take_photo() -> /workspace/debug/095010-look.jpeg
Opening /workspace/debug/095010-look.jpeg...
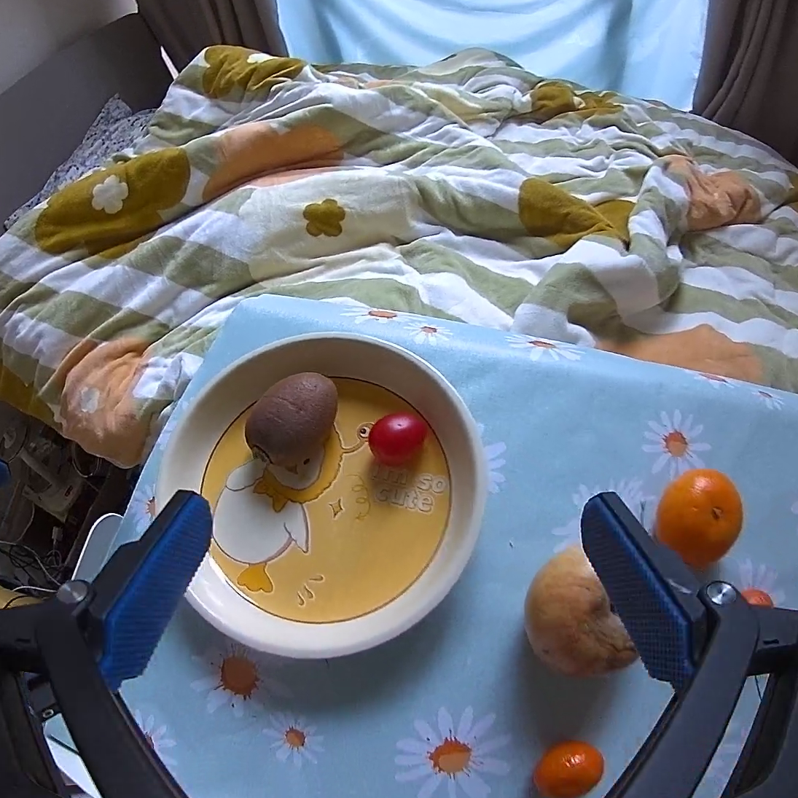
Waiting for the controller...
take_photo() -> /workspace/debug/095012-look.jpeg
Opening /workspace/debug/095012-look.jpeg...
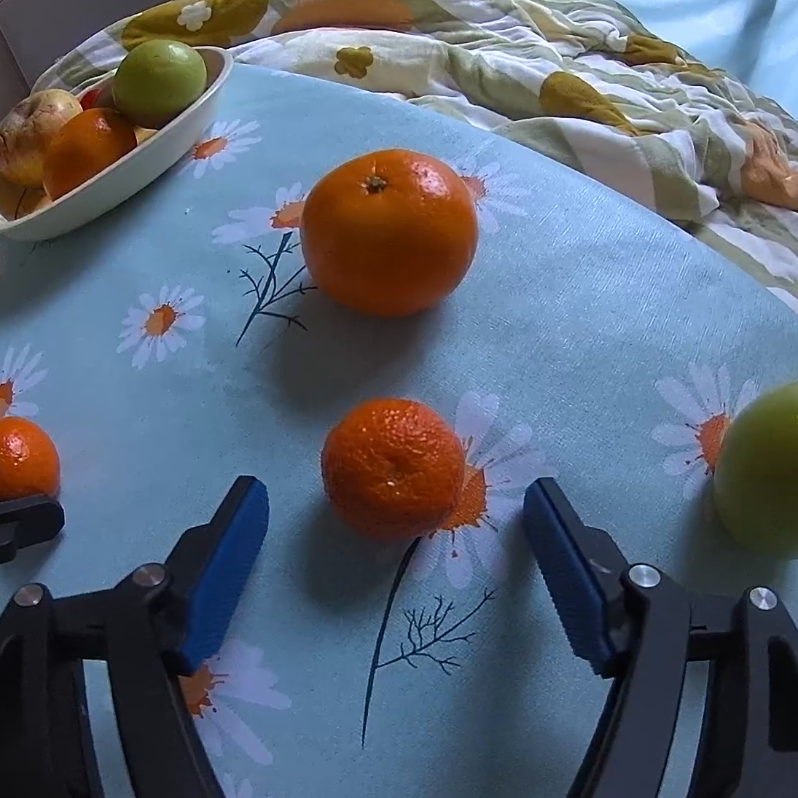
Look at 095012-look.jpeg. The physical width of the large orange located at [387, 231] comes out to 55 millimetres.
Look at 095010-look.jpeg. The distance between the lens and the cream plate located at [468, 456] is 243 millimetres.
